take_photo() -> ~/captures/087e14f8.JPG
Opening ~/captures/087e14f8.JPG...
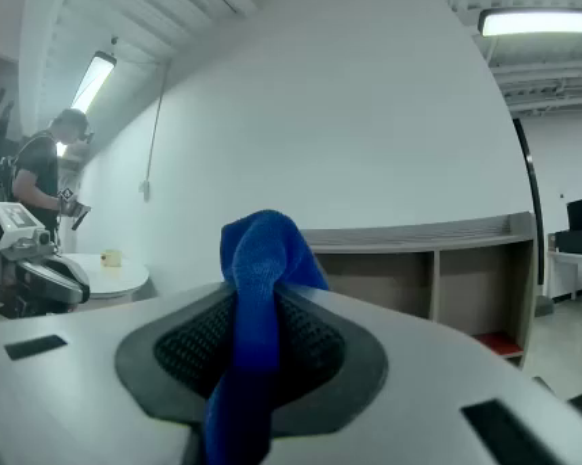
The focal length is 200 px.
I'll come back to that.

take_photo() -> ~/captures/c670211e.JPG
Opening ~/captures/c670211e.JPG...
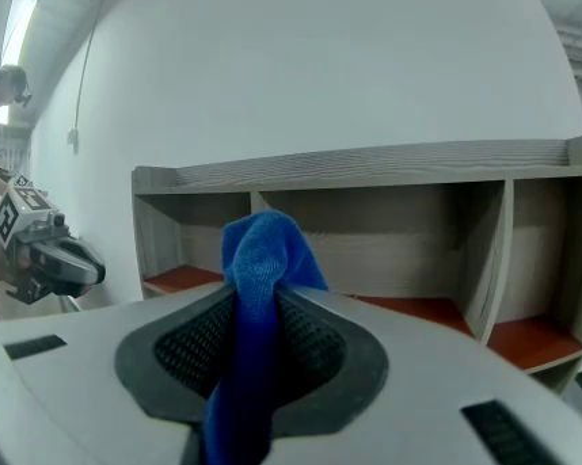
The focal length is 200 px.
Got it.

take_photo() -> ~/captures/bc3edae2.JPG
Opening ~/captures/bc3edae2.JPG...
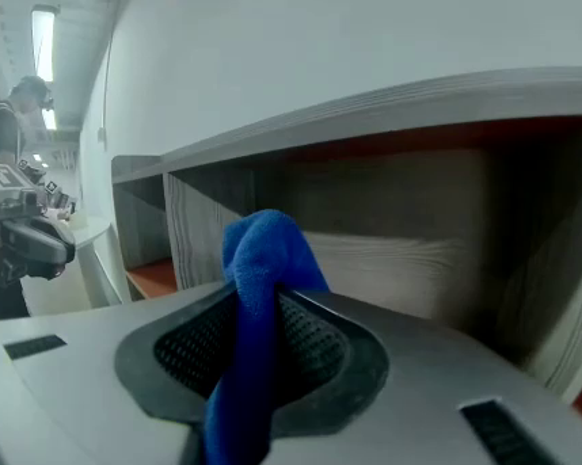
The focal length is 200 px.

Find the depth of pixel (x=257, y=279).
10.2 centimetres.
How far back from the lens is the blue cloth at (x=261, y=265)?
10.4 centimetres.
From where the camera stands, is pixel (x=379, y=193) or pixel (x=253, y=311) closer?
Pixel (x=253, y=311).
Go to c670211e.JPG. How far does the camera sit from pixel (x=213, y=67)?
38.3 centimetres.
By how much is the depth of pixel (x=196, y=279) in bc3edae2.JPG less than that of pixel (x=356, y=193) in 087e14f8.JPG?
43.0 centimetres.
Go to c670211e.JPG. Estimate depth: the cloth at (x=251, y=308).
10.5 centimetres.
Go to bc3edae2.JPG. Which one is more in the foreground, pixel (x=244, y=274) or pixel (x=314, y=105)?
Pixel (x=244, y=274).
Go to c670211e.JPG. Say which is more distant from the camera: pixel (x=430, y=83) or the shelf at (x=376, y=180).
Pixel (x=430, y=83).
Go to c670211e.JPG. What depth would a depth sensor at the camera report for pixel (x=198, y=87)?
40.8 centimetres.
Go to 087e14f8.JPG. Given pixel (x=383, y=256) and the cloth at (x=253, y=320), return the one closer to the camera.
The cloth at (x=253, y=320).
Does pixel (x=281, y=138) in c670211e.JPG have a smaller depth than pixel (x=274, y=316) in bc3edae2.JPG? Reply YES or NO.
NO.
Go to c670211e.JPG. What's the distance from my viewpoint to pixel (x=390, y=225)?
34.7 centimetres.
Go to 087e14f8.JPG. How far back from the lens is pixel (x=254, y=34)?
84.6 centimetres.
